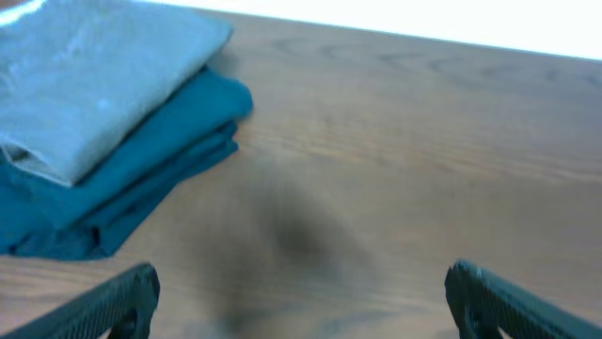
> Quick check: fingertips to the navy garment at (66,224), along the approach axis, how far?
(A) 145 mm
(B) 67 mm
A
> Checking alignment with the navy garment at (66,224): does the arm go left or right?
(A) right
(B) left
B
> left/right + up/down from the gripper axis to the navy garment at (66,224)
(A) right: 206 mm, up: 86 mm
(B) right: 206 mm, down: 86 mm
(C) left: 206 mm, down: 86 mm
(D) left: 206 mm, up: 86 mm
C
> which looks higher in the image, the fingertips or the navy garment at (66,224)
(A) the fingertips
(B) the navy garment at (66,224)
B
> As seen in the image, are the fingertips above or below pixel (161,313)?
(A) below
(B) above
B
